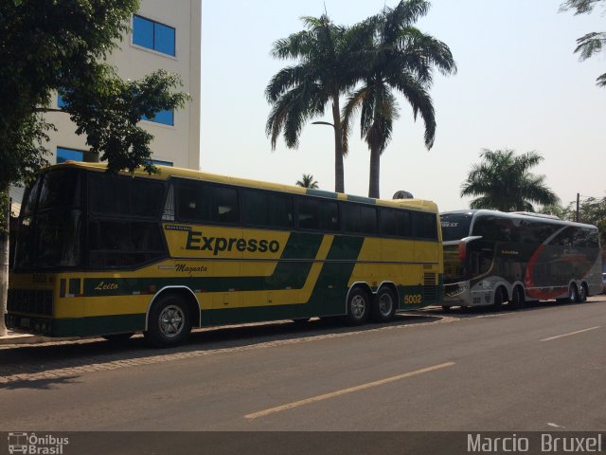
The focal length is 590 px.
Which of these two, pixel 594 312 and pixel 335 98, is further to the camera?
pixel 335 98

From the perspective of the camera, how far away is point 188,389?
7910 millimetres

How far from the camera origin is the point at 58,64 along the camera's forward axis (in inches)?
361

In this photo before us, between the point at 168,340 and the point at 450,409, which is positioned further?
the point at 168,340

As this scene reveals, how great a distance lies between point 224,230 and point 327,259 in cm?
343

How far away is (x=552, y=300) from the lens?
29.1 m

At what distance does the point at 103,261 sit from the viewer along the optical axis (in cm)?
1062

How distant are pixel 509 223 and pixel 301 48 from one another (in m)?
11.7

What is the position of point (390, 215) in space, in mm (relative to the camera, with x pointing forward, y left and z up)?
(17266, -2565, 347)

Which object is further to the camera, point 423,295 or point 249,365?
point 423,295

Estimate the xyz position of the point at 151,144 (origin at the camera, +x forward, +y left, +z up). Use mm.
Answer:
(21453, 5495, 3014)

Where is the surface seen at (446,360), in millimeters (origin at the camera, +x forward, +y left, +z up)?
(9992, -2431, -2254)

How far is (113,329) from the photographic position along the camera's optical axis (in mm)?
10719

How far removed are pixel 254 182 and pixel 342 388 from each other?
6691 mm

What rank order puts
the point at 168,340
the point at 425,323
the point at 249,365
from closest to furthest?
the point at 249,365
the point at 168,340
the point at 425,323

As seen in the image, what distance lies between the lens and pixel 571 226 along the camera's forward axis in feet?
92.4

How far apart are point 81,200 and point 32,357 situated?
310 cm

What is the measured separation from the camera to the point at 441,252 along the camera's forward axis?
62.6 ft

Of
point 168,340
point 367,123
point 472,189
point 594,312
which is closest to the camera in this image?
point 168,340

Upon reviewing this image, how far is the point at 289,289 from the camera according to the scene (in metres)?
14.2

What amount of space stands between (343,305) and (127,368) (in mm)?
7108

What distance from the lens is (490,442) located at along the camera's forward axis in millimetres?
5523

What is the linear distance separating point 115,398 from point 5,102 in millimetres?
4937
